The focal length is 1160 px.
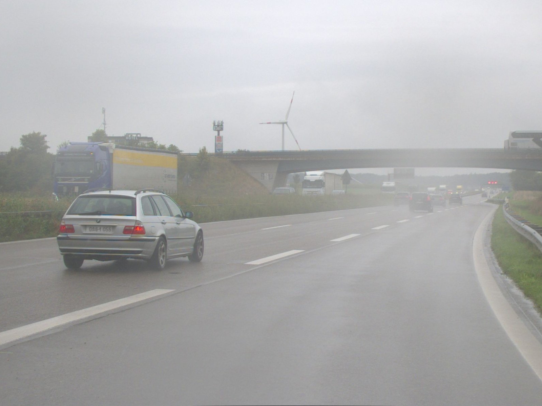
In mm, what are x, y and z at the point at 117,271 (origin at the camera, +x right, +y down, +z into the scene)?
(-2442, 1078, 18475)

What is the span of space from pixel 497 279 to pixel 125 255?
6.59 meters

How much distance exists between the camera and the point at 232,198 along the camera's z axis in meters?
59.2

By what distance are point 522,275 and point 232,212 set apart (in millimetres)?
35651

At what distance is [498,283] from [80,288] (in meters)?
7.19

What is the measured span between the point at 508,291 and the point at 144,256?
5.88 meters

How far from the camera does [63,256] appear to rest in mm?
18280

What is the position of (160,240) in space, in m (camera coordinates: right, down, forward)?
(-1.93, 0.64, 20.31)

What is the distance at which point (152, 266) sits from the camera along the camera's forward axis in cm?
1853

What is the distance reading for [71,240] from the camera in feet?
60.1

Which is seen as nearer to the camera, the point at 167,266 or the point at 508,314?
the point at 508,314

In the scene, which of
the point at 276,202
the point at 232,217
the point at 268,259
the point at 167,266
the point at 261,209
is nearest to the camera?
the point at 167,266

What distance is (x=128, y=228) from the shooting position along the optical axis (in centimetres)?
1852

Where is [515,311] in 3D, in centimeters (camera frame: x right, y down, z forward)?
(322, 142, 1523)

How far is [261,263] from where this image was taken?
2273cm

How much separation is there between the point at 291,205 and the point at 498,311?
181ft

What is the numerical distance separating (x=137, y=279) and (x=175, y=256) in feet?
8.48

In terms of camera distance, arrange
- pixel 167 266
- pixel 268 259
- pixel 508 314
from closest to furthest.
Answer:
pixel 508 314 < pixel 167 266 < pixel 268 259

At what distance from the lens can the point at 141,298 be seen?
595 inches

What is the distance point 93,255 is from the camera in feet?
60.2

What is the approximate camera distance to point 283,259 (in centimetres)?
2421

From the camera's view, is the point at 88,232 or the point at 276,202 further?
the point at 276,202

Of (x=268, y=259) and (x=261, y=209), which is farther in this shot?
(x=261, y=209)
